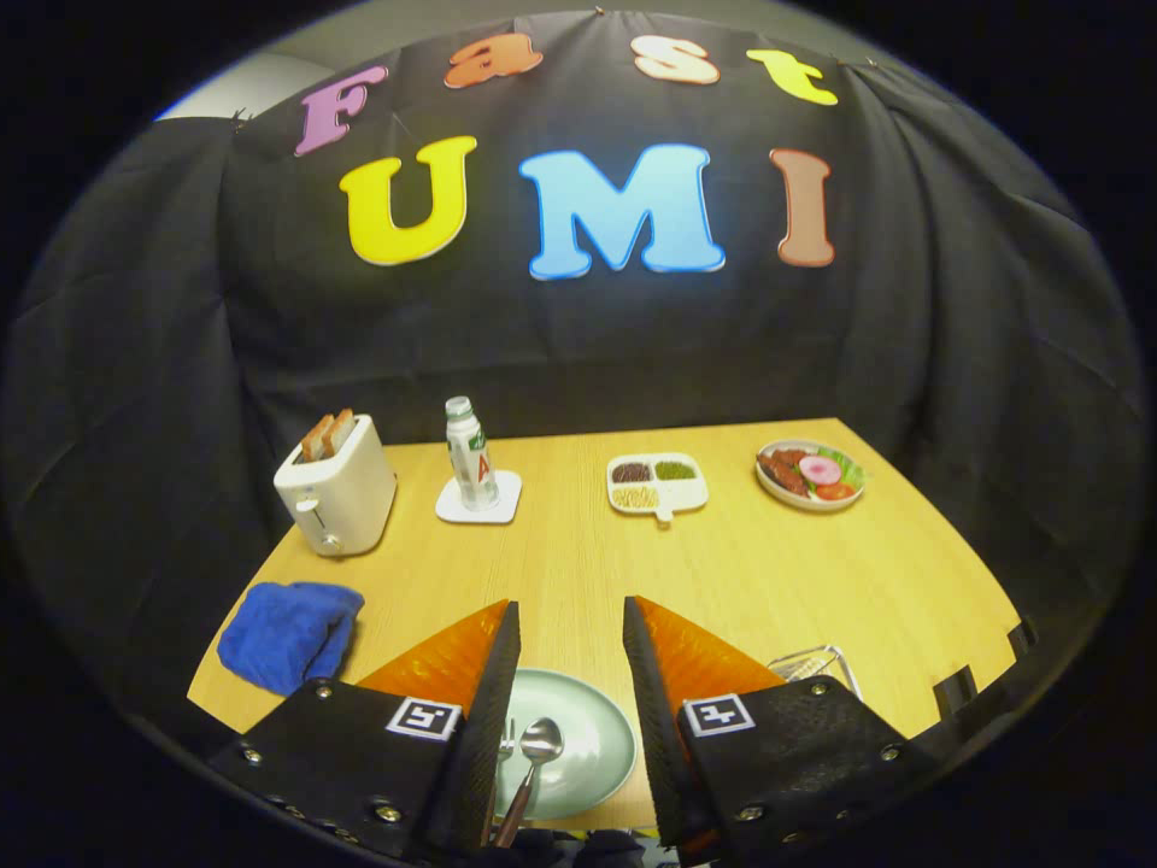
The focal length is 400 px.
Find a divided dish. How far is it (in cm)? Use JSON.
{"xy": [655, 485], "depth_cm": 63.9}
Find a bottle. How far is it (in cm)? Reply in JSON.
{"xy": [471, 456], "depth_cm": 54.0}
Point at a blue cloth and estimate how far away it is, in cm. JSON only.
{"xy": [291, 634], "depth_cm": 29.5}
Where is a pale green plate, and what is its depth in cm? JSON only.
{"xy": [585, 735], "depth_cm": 26.1}
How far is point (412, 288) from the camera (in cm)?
66.4
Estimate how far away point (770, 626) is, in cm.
37.4
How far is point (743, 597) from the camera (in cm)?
42.3
